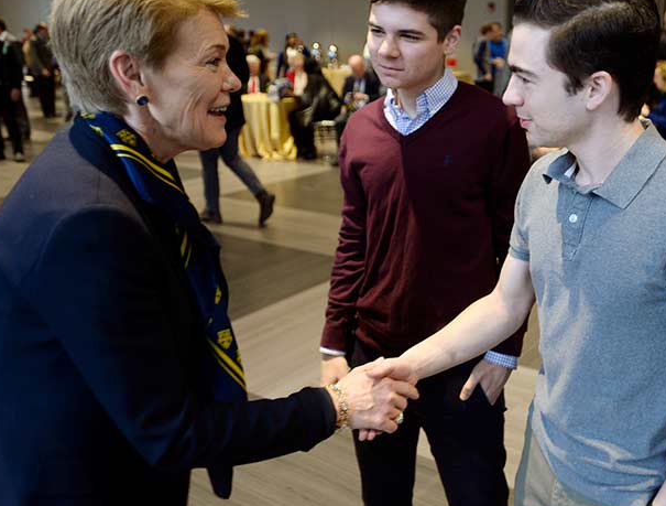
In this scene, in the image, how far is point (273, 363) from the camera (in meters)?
3.57

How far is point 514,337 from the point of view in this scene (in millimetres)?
1558

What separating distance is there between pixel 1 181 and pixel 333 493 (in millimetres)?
7071

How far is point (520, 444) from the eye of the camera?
280 centimetres

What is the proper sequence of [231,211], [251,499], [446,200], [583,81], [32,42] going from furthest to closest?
[32,42] → [231,211] → [251,499] → [446,200] → [583,81]

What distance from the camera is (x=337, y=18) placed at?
15859mm

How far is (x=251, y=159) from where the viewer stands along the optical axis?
9575mm

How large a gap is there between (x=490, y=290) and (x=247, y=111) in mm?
8328

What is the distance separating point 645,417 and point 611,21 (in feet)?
1.95

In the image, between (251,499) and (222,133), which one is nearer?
(222,133)

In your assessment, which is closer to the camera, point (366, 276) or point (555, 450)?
point (555, 450)

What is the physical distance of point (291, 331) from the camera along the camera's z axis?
3.95 meters

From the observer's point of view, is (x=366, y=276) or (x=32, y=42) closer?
(x=366, y=276)

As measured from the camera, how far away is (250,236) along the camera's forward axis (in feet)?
19.0

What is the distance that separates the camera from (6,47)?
9.57m

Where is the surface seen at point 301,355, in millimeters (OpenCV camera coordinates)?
(-155, 504, 3652)

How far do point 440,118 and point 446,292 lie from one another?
375 millimetres

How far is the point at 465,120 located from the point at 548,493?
2.48 ft

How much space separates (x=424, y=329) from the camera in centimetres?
159

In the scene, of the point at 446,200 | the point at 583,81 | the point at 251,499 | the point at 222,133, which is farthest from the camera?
the point at 251,499

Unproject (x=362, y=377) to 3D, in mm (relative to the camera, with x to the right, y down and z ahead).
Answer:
(55, 226, 1342)

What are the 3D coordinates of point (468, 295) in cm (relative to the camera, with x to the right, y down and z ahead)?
(29, 9, 159)

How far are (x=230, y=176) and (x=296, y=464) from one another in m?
6.00
